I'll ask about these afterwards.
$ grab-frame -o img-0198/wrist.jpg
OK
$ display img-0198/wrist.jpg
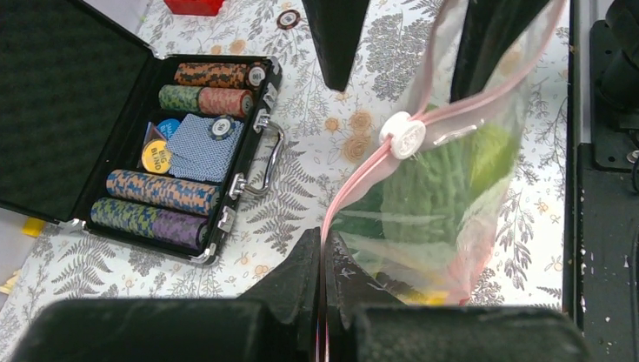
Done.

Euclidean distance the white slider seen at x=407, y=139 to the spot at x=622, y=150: 383 millimetres
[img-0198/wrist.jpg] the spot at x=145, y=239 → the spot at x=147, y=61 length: 294 millimetres
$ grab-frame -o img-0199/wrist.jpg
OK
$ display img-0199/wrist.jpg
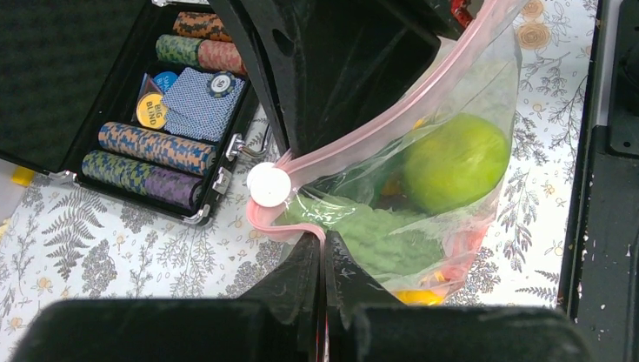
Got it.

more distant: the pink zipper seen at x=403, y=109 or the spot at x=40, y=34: the spot at x=40, y=34
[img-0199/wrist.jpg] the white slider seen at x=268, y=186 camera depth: 143 millimetres
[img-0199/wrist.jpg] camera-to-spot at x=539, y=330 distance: 32 millimetres
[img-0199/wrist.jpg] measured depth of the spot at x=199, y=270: 446 millimetres
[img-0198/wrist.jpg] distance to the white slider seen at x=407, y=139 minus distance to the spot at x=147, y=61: -464 millimetres
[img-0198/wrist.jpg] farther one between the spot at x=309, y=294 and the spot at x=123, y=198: the spot at x=123, y=198
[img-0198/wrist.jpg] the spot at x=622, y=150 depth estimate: 386 millimetres
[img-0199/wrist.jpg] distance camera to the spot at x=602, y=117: 390 millimetres
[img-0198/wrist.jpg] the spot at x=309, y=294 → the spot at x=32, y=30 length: 602 millimetres
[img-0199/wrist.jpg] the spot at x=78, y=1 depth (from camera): 509 millimetres
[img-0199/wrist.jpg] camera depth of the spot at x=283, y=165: 145 millimetres
